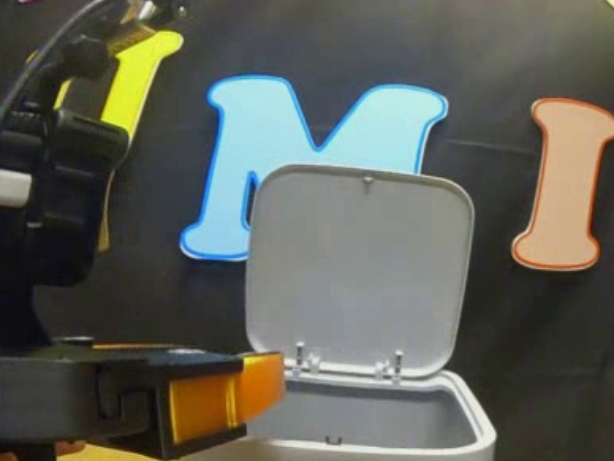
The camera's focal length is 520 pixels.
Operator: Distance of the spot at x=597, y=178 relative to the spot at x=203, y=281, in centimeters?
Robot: 62.0
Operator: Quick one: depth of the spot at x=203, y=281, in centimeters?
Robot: 72.2
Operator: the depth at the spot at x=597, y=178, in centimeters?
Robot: 68.6
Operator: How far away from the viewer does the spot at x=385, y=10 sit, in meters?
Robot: 0.732
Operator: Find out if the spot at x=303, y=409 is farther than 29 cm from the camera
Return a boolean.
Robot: true
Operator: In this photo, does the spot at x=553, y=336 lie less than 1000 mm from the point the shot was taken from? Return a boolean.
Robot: true
